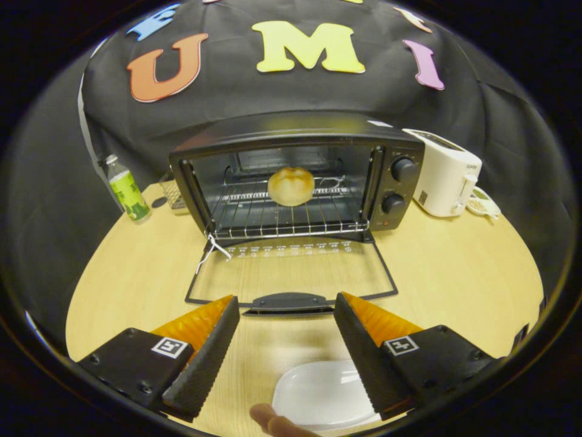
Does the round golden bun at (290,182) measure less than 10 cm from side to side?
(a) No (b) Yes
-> (b) Yes
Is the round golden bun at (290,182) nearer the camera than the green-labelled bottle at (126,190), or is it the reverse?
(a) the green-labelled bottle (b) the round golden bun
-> (b) the round golden bun
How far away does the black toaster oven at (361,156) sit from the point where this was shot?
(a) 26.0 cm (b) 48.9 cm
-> (a) 26.0 cm
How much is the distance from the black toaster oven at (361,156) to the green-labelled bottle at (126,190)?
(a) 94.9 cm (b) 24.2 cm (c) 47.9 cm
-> (c) 47.9 cm
